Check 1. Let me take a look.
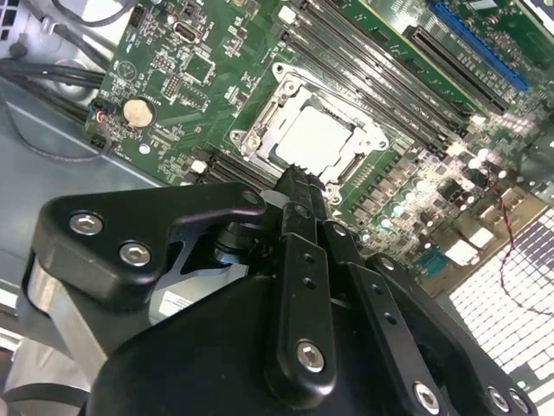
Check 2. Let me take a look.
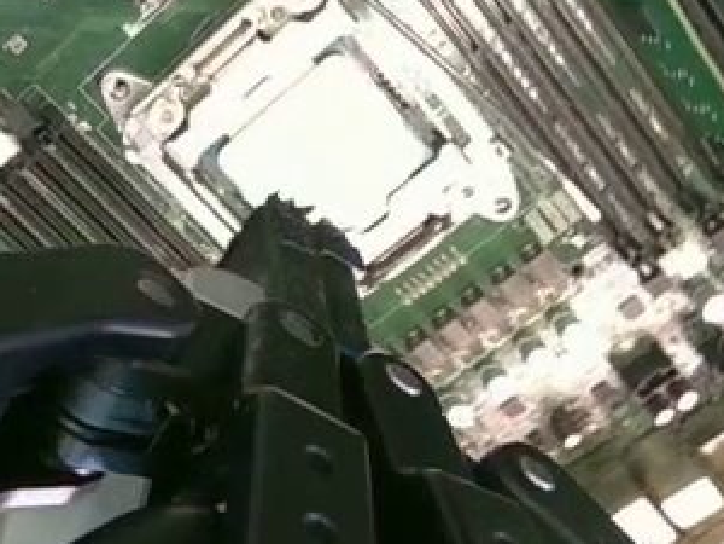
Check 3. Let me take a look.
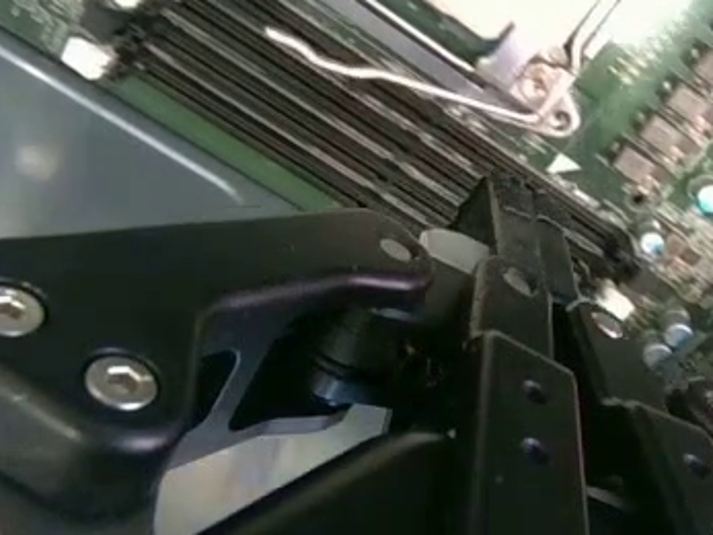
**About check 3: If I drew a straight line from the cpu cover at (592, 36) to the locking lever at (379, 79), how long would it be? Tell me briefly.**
Straight line: 2.1in.

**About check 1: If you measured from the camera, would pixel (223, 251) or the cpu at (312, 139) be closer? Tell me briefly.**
Pixel (223, 251), by the look of it.

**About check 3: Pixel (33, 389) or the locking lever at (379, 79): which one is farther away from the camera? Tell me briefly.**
The locking lever at (379, 79), by depth.

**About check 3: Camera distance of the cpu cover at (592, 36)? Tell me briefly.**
Roughly 7.6in from the viewpoint.

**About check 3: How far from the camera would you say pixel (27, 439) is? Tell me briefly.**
Around 2.7in.

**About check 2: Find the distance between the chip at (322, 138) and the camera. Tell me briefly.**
Roughly 9.8in.

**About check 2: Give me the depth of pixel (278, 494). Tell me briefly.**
It's 3.3in away.

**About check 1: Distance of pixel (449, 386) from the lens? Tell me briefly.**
3.4in or so.

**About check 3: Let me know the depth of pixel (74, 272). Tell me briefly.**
Pixel (74, 272) sits about 3.3in away.

